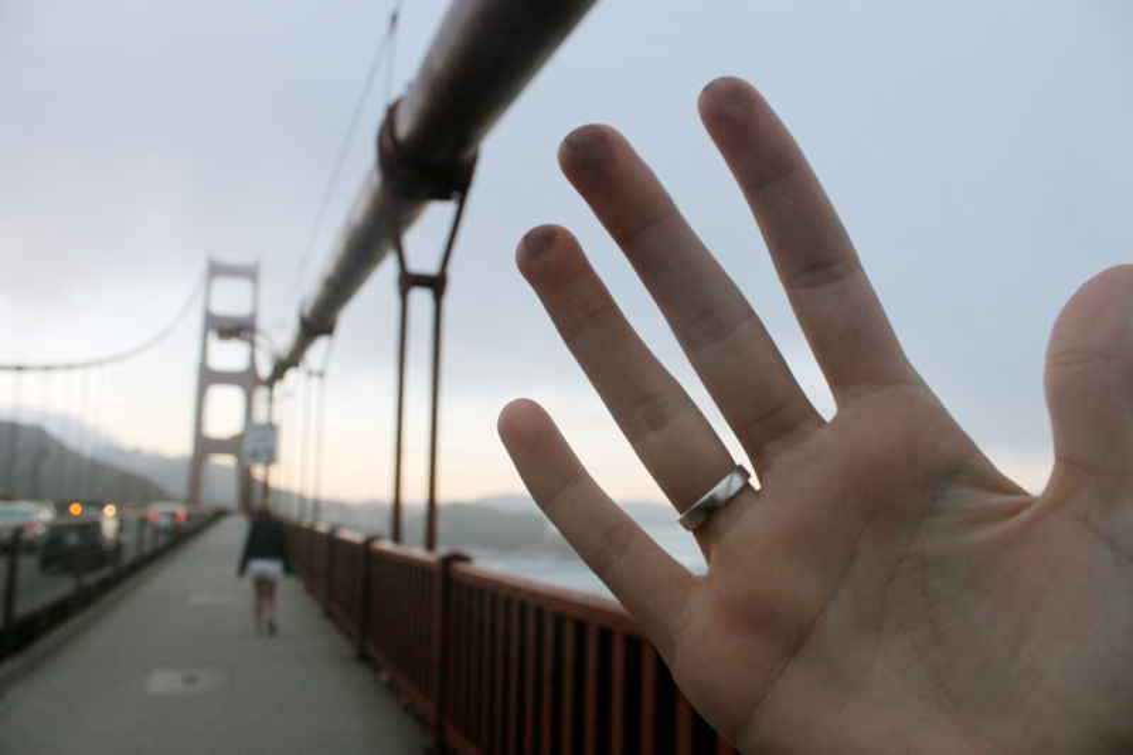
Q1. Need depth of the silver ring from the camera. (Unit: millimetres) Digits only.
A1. 273

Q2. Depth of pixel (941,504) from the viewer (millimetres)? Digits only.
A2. 258

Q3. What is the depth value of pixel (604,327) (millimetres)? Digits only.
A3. 280

